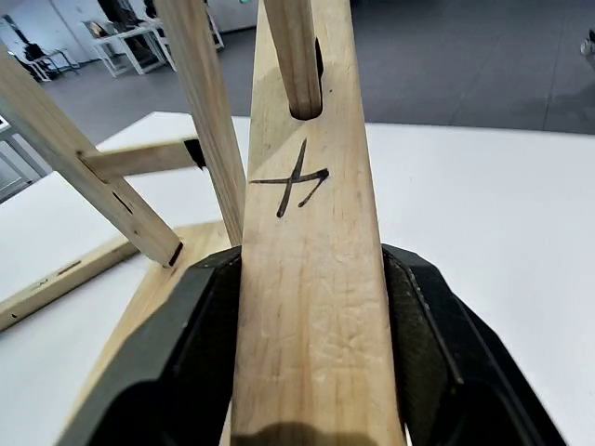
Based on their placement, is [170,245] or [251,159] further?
[170,245]

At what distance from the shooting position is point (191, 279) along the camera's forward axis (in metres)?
0.073

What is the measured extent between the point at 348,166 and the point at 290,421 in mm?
73

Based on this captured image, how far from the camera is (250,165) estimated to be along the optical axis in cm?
9.9

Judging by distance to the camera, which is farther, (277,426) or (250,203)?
(250,203)

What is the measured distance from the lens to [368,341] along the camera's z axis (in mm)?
71

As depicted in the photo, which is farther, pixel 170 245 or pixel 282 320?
pixel 170 245

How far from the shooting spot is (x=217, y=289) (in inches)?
2.78

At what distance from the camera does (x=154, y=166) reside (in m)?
0.259

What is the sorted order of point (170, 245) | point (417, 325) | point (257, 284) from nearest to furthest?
point (417, 325) → point (257, 284) → point (170, 245)

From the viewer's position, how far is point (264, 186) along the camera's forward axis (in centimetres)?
9.5

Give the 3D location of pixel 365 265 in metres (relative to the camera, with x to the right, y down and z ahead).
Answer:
(0.016, 0.008, 0.080)

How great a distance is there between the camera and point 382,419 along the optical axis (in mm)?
65

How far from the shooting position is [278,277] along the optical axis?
0.082 metres

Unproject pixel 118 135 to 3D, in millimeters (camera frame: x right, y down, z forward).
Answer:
(-546, -290, 812)

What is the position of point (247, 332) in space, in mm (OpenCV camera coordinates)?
(-17, 26, 77)

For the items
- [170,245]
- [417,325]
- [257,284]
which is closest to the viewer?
[417,325]

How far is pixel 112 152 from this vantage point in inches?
10.02

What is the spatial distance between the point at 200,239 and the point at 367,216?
0.314 meters

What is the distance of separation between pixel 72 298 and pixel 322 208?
432mm

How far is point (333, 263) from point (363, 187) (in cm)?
2.7

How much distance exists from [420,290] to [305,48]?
0.245 ft

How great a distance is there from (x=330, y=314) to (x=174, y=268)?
0.980ft
